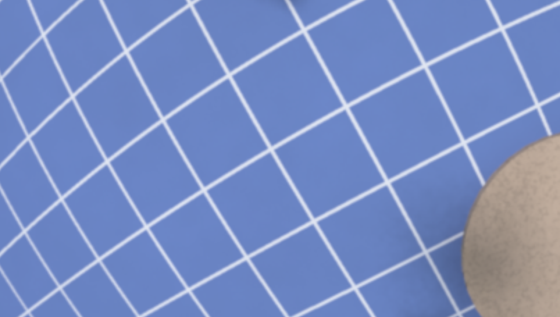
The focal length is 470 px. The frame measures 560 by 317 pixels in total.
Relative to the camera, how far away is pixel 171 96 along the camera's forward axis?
163mm

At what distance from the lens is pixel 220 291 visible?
0.570 feet

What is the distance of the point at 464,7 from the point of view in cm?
13.9

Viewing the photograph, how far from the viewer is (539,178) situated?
0.457ft

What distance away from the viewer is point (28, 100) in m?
0.175

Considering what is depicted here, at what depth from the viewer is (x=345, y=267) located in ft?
0.533

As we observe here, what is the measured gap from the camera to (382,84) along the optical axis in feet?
0.487
